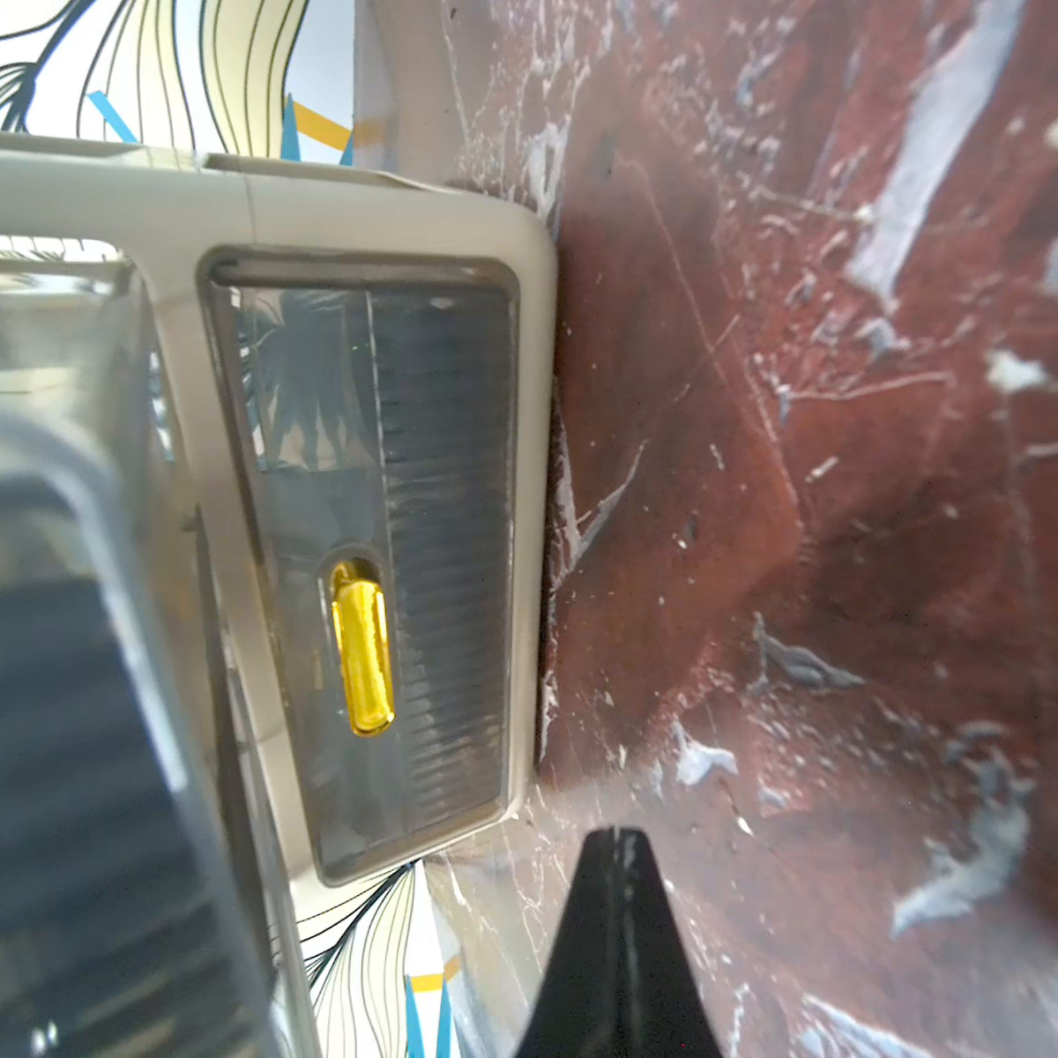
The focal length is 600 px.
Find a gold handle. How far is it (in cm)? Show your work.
Location: (357, 597)
Edge pixels: (354, 562), (369, 736)
Apparent size = sqrt((369 - 354)^2 + (736 - 562)^2) = 175 px
Actual size ≈ 4.9 cm
Distance = focal length * actual size / apparent size = 600 * 4.9 / 175 = 16.8 cm
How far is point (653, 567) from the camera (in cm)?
13.9
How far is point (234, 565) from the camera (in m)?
0.14
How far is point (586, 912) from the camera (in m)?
0.07
